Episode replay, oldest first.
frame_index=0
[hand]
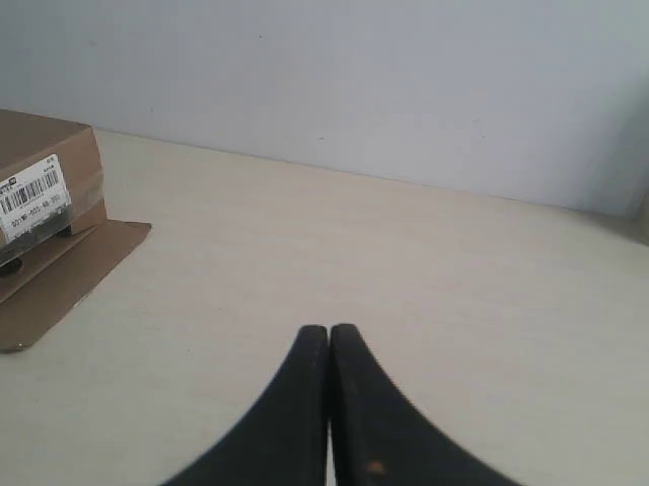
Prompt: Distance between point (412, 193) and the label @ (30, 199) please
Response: 0.443 m

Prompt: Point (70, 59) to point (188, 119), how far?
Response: 0.171 m

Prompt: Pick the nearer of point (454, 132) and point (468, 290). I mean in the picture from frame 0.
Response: Point (468, 290)

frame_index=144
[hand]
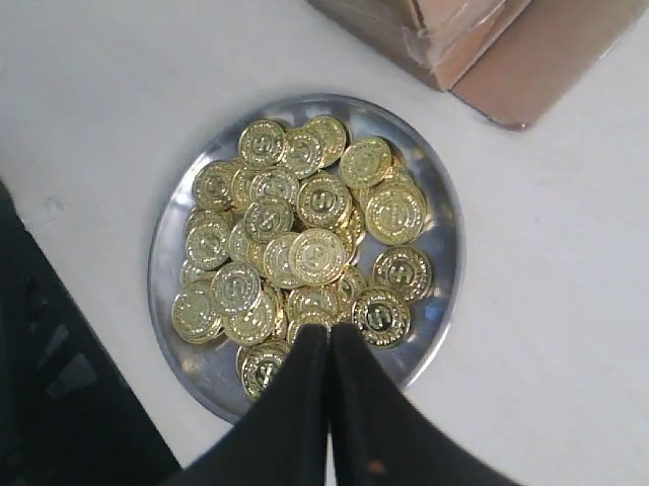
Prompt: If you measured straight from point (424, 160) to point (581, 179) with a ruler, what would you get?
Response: 0.081 m

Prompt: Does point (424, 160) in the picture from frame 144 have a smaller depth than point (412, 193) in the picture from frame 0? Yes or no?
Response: Yes

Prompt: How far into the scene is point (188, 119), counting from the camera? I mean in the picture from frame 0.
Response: 0.691 m

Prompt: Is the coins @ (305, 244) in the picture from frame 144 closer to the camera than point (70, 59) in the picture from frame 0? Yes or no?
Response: Yes

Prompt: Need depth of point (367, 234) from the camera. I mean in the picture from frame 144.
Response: 0.295 m

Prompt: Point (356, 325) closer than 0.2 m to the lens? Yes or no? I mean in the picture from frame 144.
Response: No

